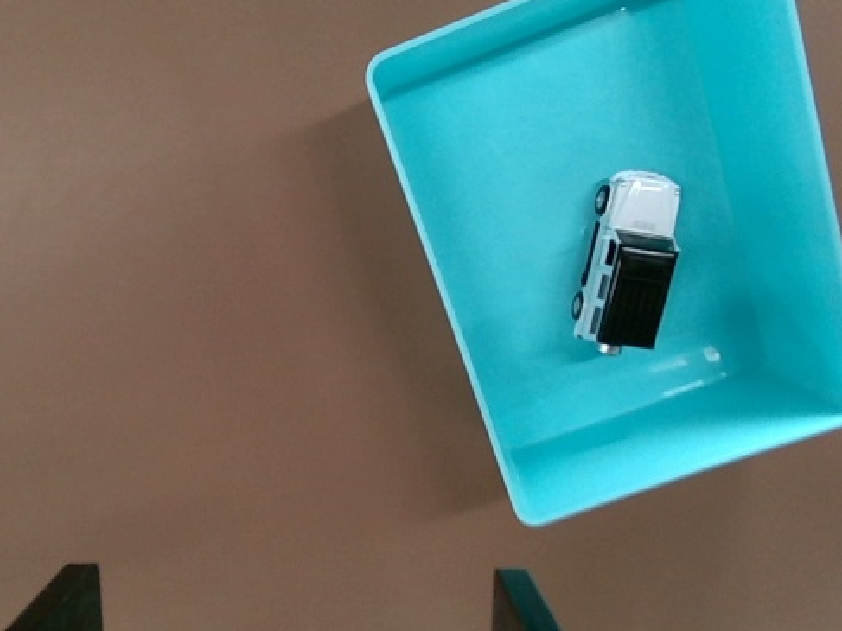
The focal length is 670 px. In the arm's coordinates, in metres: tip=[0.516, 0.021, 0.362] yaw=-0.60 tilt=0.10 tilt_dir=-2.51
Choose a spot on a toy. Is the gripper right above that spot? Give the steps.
Toy: pixel (618, 303)
Spot straight below the gripper: (346, 316)
Error right in the picture ≈ 0.190 m
Error up in the picture ≈ 0.018 m
Picture right, in the arm's axes = (cos(yaw), sin(yaw)) = (cos(-0.60), sin(-0.60)) = (0.825, -0.565)
Picture up, in the arm's axes = (-sin(yaw), cos(yaw)) = (0.565, 0.825)
Move = error right × picture right + error up × picture up = 0.190 × (0.825, -0.565) + 0.018 × (0.565, 0.825) = (0.167, -0.092) m
Target = tip + move = (0.516, 0.021) + (0.167, -0.092) = (0.683, -0.071) m
Length of the move = √(0.167² + (-0.092)²) = 0.191 m
Lined up (within 0.02 m)? 0.191 ≥ 0.02, so no
